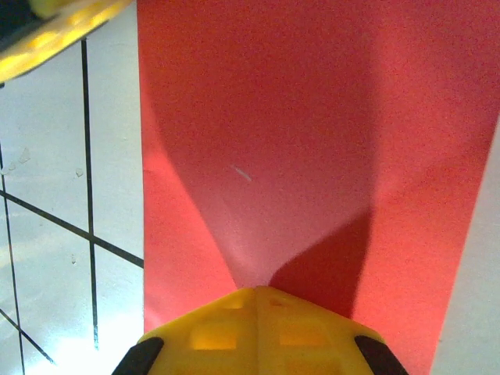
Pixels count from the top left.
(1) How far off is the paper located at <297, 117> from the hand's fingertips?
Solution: 2.2 inches
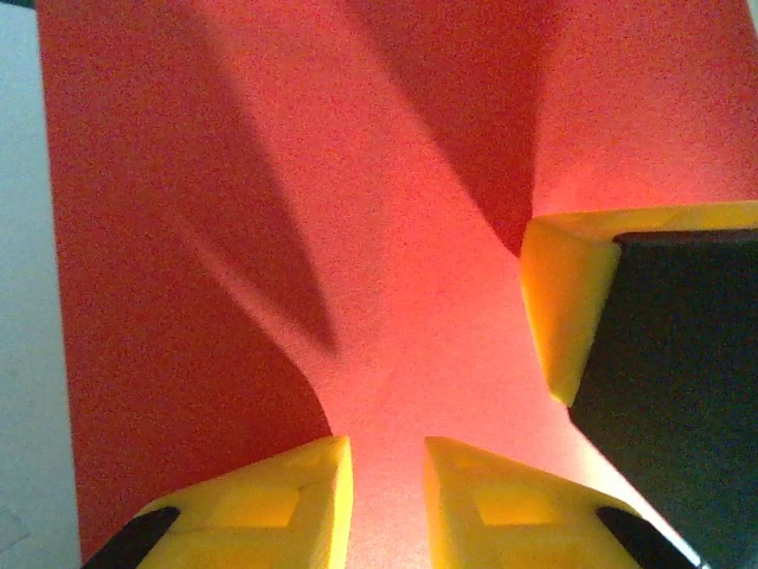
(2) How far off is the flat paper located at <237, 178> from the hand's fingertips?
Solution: 2.4 inches
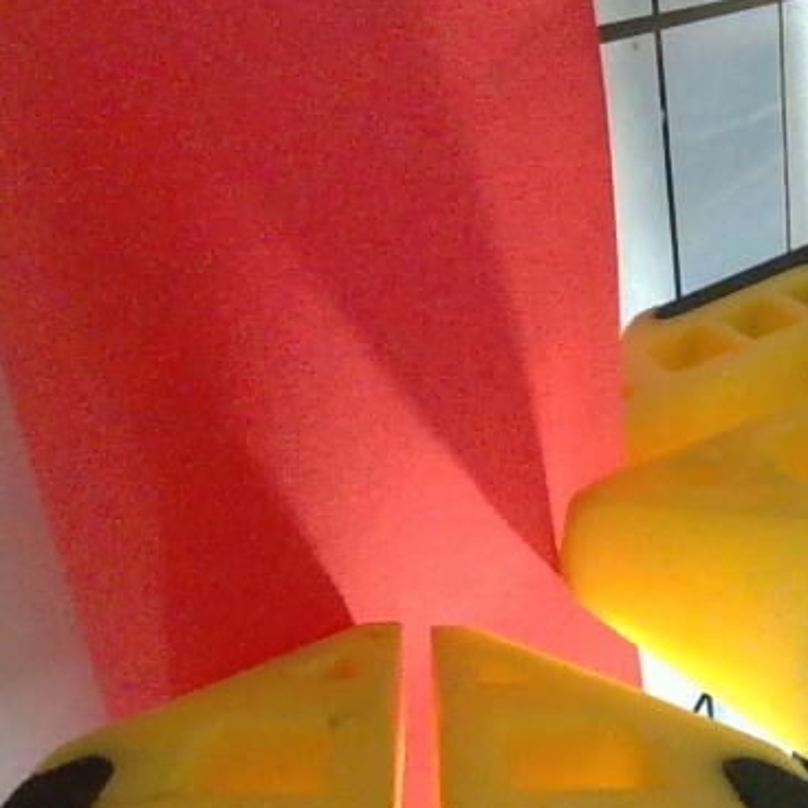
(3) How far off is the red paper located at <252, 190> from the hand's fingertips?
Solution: 2.2 inches
